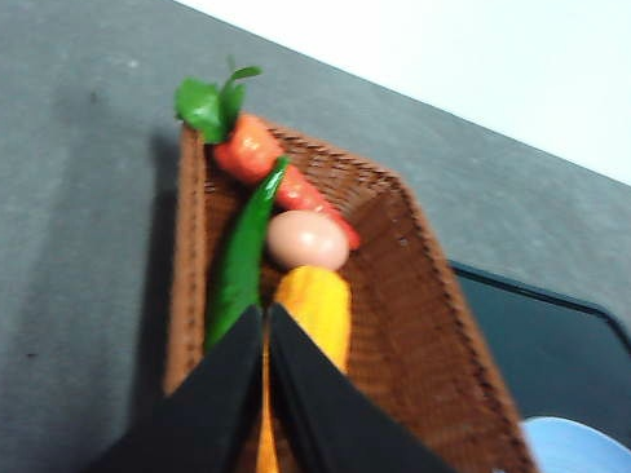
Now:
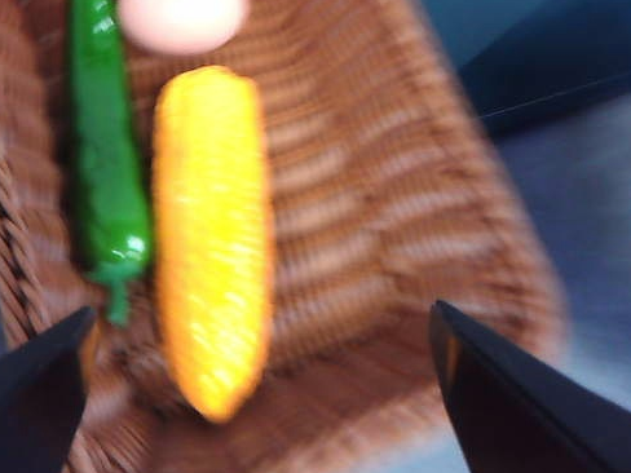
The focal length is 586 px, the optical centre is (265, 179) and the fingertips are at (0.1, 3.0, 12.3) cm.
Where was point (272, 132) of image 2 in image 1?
[352, 333]
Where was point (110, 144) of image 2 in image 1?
[245, 286]
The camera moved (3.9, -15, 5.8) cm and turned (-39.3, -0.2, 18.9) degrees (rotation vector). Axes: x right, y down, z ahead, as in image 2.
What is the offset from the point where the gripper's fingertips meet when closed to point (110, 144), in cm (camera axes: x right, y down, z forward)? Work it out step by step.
Same point in image 1: (245, 286)
Lens distortion: small
With the camera's turn undone = (245, 286) rotated by (39.3, 0.2, -18.9) degrees = (211, -136)
Disparity in y = -136 - 144 = -280 px
Pixels from centre = -136 - 179 = -315 px
Depth = (focal length · move down - pixels from centre · move ahead) / disparity = (586 · (-15) - (-315) · 5.8) / (-280) = (-8790 - (-1827)) / (-280) = -6963 / (-280) = 24.9 cm
Right of the camera = (x - centre x) · depth / focal length = (110 - 265) · 24.9 / 586 = -6.6 cm
Down from the camera = (y - centre y) · depth / focal length = (144 - 179) · 24.9 / 586 = -1.5 cm
From the fingertips = (right, down, depth) - fingertips = (-6.6, -1.5, 24.9) - (0.1, 3.0, 12.3) = (-6.7, -4.5, 12.6) cm
Between the fingers? no
